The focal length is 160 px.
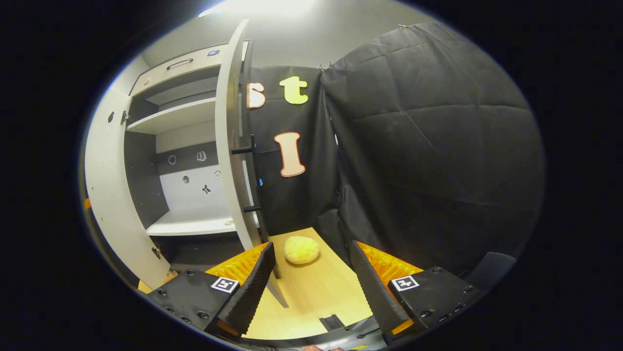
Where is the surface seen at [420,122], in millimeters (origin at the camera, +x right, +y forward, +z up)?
(420, 462, 249)

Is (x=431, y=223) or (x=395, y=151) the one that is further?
(x=395, y=151)

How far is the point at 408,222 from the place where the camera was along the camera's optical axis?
620mm

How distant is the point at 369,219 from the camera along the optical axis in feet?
3.055

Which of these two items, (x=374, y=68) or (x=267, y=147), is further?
(x=267, y=147)

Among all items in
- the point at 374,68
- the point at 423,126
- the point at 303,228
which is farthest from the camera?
the point at 303,228

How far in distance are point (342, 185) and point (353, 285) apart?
0.755 meters

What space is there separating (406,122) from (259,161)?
2.614ft

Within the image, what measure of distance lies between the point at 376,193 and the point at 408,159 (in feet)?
1.004

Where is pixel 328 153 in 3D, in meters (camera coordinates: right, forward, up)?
(0.114, 1.059, 0.199)

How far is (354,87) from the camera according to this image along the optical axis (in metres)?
0.731

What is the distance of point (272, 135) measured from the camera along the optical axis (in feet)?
2.941

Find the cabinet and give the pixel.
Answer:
(180,116)

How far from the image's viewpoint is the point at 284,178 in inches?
38.12

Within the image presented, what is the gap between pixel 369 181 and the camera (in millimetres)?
843

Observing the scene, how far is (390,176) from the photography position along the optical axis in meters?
0.692

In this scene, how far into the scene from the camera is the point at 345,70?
29.45 inches

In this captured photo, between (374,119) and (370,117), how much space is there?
0.089 feet
